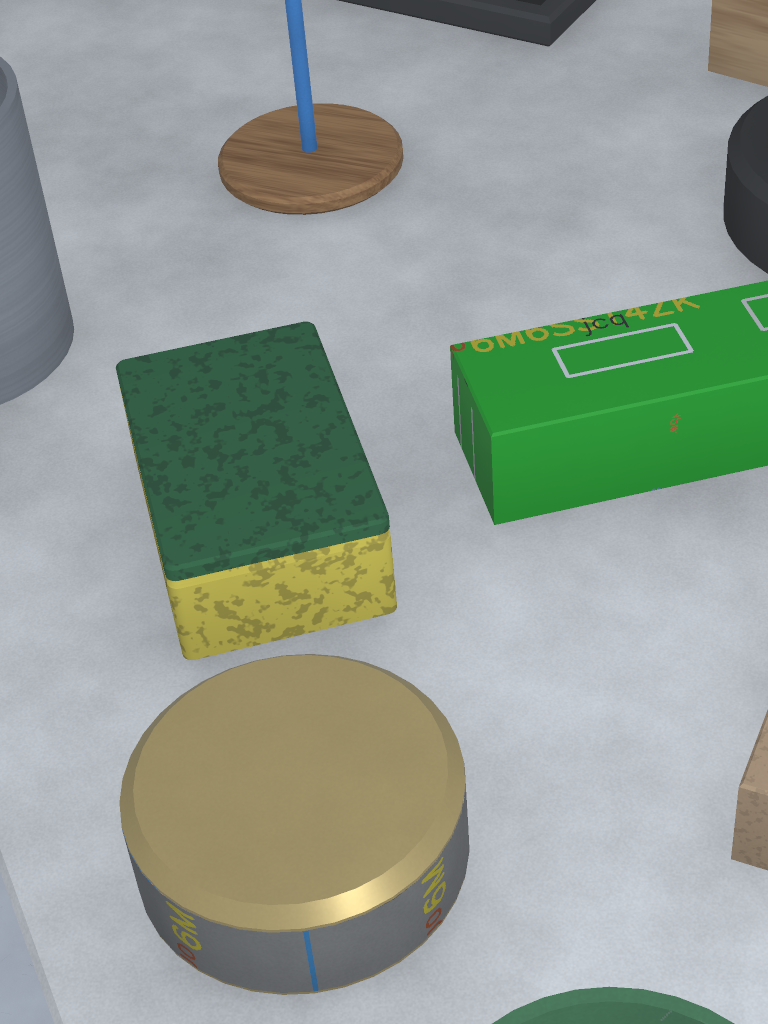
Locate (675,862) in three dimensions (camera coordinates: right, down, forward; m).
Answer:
(0.073, 0.088, 0.446)

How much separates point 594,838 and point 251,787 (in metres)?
0.091

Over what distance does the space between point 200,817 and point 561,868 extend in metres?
0.094

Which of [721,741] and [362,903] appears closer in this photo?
[362,903]

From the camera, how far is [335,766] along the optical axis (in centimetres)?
43.1

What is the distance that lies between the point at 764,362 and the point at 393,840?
203mm

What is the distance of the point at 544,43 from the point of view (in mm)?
753

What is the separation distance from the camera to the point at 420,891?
1.359 ft

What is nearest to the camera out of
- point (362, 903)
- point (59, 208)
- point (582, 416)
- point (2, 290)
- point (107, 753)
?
point (362, 903)

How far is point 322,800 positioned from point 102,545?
154mm

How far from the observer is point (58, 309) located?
1.995 feet

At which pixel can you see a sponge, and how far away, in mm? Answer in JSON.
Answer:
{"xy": [256, 490], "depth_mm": 501}

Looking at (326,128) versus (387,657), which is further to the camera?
(326,128)

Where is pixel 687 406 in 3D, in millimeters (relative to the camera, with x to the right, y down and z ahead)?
(90, -31, 526)

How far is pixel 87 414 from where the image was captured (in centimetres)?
59.4

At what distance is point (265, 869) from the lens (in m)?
0.410

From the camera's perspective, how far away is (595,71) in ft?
2.420

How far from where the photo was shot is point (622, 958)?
42.6cm
